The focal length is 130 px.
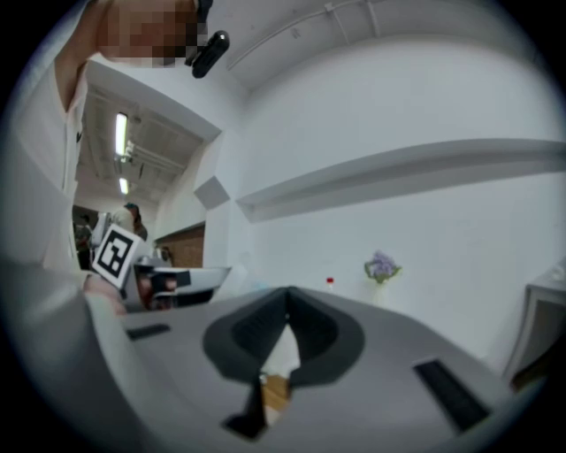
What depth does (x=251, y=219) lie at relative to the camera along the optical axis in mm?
1023

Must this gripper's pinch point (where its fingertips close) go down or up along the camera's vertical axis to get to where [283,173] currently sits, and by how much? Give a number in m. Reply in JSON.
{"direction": "up", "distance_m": 0.336}

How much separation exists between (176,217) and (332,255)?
2.57 meters

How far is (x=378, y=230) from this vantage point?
1.814 feet

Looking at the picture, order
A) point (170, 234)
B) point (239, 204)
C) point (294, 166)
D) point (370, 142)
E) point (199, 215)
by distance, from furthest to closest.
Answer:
1. point (170, 234)
2. point (199, 215)
3. point (239, 204)
4. point (294, 166)
5. point (370, 142)

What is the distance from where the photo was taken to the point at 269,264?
86.2cm

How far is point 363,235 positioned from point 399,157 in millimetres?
406

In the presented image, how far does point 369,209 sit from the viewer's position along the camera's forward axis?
1.932ft

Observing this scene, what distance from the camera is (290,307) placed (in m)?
0.10

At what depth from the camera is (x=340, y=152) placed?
549 mm

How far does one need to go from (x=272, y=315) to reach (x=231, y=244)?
85.2 cm

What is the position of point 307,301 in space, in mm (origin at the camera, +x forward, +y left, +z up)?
(80, -14, -50)

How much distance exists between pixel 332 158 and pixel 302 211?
0.34 metres

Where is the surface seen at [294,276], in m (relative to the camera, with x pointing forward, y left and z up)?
(0.746, -0.052, -0.301)

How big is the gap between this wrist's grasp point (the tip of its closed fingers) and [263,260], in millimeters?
821

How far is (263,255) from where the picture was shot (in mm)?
899

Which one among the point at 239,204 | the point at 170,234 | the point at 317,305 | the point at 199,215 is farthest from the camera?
the point at 170,234

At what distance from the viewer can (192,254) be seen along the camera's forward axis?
64.31 inches

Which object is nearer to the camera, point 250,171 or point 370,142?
point 370,142

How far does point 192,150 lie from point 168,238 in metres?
2.06

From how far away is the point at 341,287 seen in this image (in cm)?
59.8

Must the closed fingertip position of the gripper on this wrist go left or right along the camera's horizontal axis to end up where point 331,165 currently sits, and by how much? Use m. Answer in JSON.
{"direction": "right", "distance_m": 0.214}

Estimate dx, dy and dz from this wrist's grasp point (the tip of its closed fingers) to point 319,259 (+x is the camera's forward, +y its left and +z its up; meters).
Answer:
(0.579, -0.186, -0.132)

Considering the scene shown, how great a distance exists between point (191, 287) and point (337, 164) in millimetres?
647

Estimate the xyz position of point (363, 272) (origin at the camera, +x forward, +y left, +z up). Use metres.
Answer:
(0.556, -0.366, -0.226)

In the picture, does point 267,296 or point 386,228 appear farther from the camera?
point 386,228

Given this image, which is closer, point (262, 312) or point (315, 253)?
point (262, 312)
